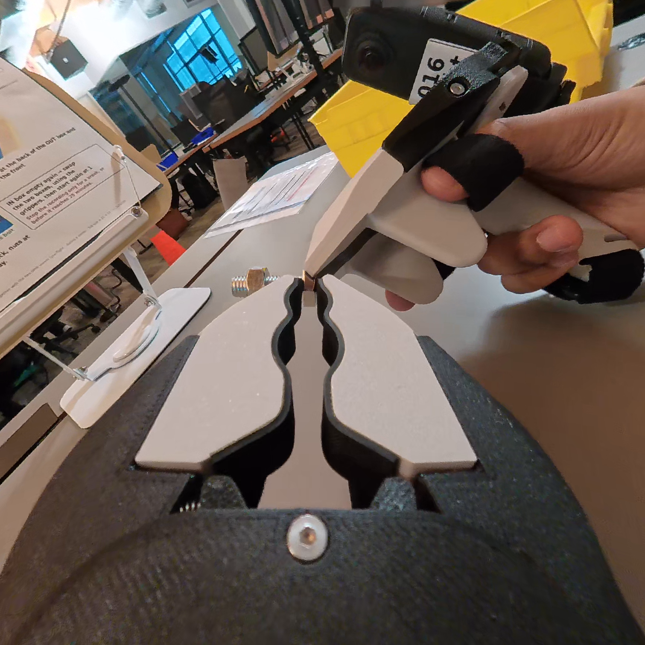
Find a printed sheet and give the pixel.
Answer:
(272,195)

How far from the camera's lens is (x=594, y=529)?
0.14 meters

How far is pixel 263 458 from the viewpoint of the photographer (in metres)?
0.07

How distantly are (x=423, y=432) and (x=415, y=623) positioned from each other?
32mm

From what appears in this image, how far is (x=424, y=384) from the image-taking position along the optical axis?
8.1 cm

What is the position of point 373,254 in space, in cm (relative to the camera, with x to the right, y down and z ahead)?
(2.6, -3.5, 17.4)

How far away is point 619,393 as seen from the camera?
16.0cm

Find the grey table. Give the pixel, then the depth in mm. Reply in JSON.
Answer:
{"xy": [569, 381], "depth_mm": 173}

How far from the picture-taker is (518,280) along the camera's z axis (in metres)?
0.17

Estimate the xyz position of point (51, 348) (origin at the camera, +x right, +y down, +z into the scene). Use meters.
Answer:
(-2.522, 0.232, 3.155)

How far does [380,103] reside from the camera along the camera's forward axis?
38.0 cm

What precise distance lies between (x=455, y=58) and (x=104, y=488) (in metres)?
0.24

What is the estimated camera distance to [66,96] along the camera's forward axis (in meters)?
0.39

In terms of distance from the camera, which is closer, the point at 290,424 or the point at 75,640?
the point at 75,640

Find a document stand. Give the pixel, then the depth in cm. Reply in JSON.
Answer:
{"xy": [66, 275], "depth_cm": 33.5}

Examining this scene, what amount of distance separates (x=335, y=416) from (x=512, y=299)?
7.62 inches

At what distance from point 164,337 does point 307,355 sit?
0.26 m

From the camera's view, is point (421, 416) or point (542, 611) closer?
point (542, 611)

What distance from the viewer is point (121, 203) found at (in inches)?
15.13
